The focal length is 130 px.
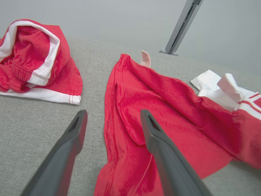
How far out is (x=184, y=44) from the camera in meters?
0.728

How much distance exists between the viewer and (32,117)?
0.596ft

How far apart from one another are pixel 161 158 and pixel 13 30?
234 millimetres

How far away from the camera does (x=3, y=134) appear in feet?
0.520

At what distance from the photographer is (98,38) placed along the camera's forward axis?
26.75 inches

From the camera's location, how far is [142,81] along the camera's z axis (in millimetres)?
274

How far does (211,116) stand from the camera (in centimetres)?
22.3

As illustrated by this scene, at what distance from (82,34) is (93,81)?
1.749 feet

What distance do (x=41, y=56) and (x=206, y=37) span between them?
0.771m

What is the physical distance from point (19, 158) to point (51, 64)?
124 millimetres

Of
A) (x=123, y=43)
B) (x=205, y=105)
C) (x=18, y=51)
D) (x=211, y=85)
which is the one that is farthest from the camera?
(x=123, y=43)

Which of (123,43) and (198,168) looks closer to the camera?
(198,168)

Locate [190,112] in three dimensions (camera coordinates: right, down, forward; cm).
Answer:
(9.9, 2.5, 23.2)

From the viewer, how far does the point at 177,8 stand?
23.46 inches

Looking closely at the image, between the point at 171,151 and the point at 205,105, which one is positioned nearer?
the point at 171,151

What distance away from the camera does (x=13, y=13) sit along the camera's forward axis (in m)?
0.558

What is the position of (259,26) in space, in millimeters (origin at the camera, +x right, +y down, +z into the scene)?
(619, -341, 657)

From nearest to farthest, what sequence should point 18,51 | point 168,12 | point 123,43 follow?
point 18,51 < point 168,12 < point 123,43

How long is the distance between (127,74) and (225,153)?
0.210m

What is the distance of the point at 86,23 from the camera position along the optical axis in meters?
0.624

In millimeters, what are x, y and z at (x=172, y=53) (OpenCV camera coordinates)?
(230, -246, 763)

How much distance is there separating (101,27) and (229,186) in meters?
0.707
